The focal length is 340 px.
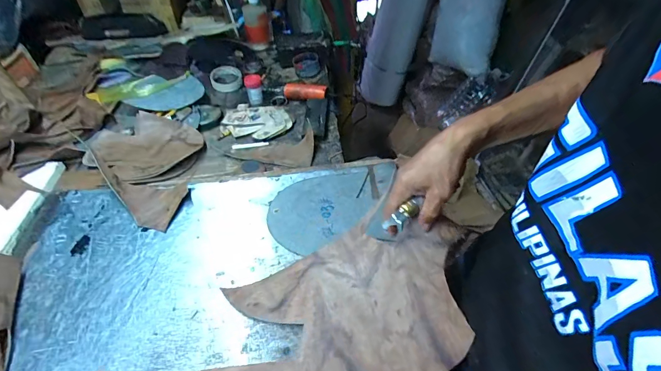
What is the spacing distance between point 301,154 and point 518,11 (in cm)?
158.7

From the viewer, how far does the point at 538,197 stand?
0.29 metres

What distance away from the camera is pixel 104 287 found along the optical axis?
51.9 cm

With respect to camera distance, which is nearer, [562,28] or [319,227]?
[319,227]

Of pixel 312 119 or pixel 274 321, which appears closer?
pixel 274 321

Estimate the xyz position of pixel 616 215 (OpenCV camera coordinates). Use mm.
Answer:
(195, 21, 234)

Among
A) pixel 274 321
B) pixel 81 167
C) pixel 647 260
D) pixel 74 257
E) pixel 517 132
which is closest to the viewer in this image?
pixel 647 260

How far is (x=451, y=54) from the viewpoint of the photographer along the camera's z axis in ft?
6.04

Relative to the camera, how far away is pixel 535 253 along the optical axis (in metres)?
0.30

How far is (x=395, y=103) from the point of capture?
2.39m

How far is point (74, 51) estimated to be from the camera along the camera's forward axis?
1056mm

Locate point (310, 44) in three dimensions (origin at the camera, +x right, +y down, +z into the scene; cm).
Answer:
(-5.7, -41.2, 100.0)

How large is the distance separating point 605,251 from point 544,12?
1902 millimetres

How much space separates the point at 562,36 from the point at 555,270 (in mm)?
1455

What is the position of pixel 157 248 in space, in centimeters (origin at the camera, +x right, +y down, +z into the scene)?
(-28.2, 10.3, 56.0)

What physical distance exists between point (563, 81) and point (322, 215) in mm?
379

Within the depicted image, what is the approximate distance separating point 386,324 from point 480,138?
0.847 feet

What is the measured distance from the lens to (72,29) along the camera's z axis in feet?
3.60

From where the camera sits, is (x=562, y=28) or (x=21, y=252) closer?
(x=21, y=252)

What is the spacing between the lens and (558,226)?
281 mm

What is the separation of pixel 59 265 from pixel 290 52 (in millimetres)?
794

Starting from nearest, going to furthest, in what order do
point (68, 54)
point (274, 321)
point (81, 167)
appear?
point (274, 321)
point (81, 167)
point (68, 54)

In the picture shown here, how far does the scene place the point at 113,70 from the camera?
3.194 ft
